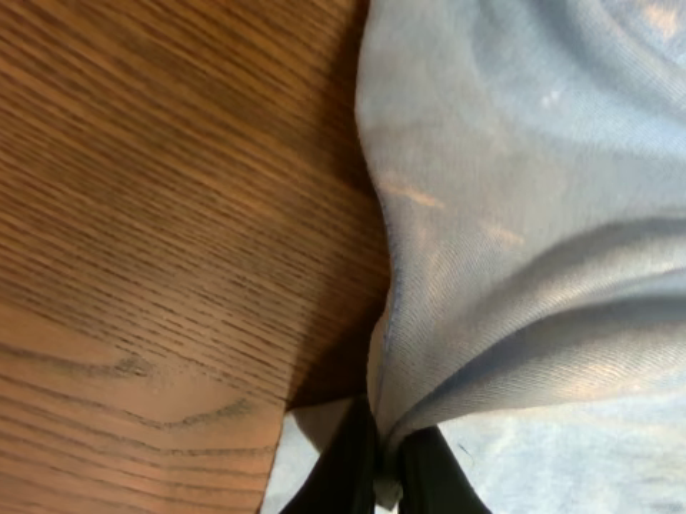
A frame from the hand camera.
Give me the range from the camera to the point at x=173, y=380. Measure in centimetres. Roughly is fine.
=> 16 centimetres
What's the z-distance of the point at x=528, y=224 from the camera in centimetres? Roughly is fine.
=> 15 centimetres
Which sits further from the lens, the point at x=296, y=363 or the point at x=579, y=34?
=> The point at x=296, y=363
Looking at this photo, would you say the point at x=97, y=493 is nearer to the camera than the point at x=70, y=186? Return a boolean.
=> False
